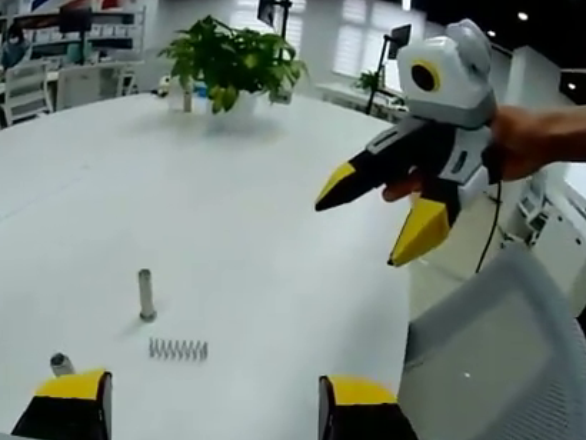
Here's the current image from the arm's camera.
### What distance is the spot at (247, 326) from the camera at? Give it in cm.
Close to 27.9 centimeters.

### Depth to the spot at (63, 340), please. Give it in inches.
7.7 inches or so.

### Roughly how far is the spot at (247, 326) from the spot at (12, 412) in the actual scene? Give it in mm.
That's roughly 236 millimeters.

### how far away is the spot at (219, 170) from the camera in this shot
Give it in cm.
It's 57.3 centimeters away.

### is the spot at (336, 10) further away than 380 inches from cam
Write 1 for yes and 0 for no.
0

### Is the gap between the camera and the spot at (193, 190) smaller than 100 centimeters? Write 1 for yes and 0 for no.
1

